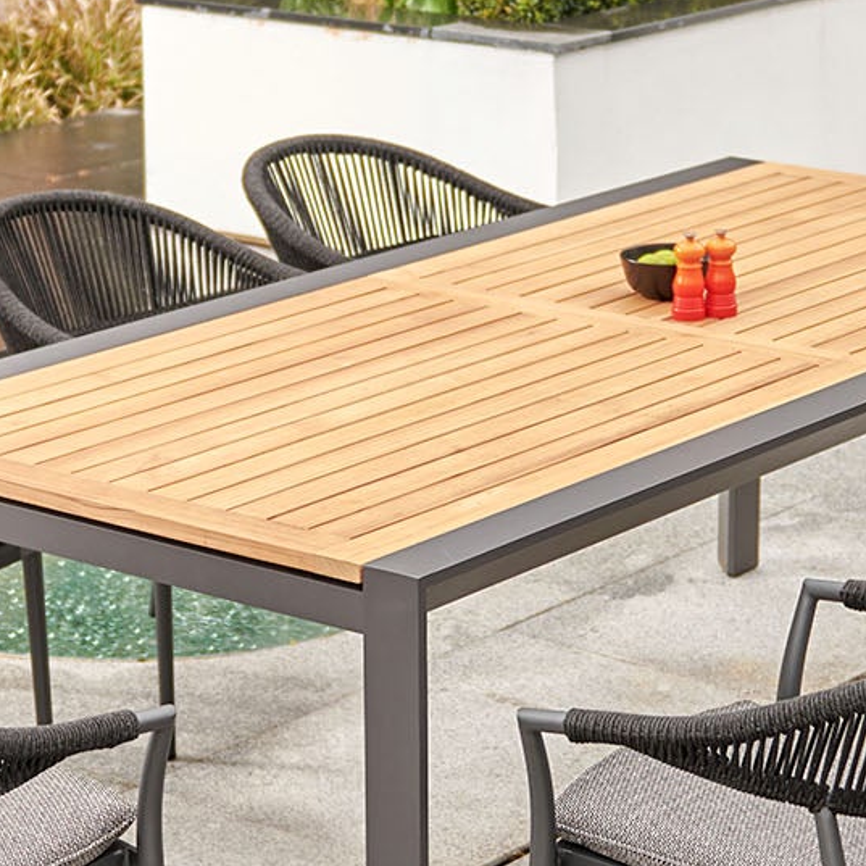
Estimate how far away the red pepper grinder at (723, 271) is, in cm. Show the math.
Edge pixels: (719, 233), (722, 319)
True size: about 14.8 cm
Size in pixels = sqrt((722 - 719)^2 + (319 - 233)^2) = 86 px
Focal length: about 3020 px
Distance = focal length * true size / size in pixels = 3020 * 14.8 / 86 = 519.7 cm
